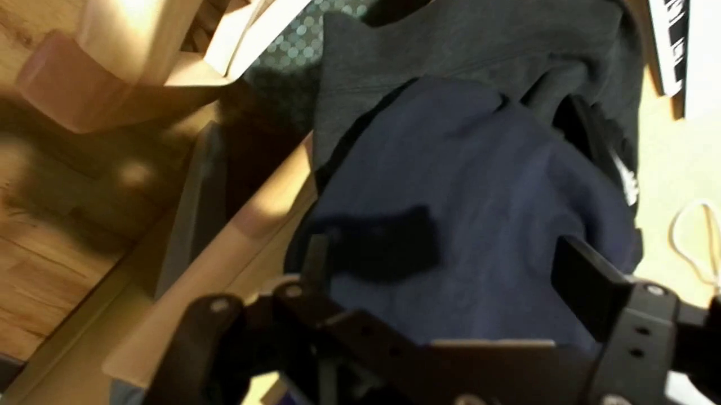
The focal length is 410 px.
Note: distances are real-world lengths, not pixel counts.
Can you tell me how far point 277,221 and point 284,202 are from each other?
0.051 ft

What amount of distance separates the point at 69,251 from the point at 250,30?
0.853 m

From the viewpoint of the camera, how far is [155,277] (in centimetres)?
67.8

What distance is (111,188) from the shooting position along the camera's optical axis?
1.011 m

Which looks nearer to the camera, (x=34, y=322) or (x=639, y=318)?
(x=639, y=318)

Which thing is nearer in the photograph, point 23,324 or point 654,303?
point 654,303

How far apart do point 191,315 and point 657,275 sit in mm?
616

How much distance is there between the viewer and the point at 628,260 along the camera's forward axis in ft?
0.917

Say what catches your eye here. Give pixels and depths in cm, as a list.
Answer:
- black cloth (383, 62): 28.2 cm
- navy cloth (450, 163): 25.3 cm

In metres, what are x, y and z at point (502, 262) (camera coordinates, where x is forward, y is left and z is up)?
(0.262, -0.088, -0.038)

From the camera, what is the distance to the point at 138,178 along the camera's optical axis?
1022 millimetres

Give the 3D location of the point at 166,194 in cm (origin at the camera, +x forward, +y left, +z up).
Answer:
(105.8, 50.4, 2.3)

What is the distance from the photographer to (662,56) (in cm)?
37.2

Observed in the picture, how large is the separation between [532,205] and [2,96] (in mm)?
1084

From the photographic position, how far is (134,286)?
0.724 m

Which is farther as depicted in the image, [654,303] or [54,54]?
[54,54]

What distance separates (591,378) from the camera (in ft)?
0.246

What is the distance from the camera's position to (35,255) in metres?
1.020
